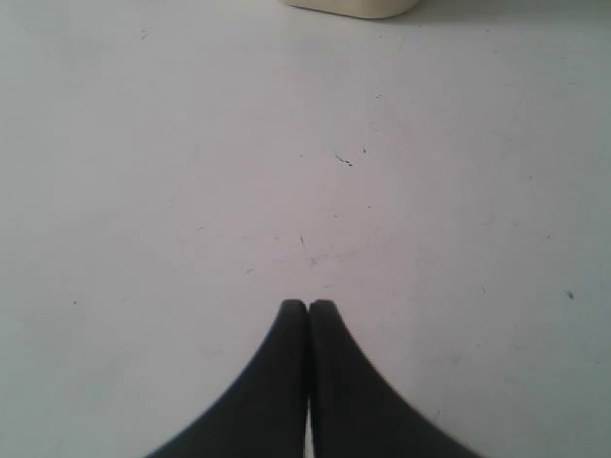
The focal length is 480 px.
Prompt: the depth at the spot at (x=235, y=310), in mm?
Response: The camera is 248 millimeters from the spot at (x=235, y=310).

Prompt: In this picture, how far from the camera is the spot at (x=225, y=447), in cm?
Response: Looks like 6.2 centimeters.

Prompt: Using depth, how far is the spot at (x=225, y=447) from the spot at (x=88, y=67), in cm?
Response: Around 43.7 centimeters, point to point.

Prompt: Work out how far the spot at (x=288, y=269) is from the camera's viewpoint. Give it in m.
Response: About 0.263 meters.

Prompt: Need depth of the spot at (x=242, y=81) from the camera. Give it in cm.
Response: Roughly 38.9 centimeters from the viewpoint.

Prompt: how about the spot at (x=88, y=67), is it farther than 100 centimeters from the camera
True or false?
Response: False

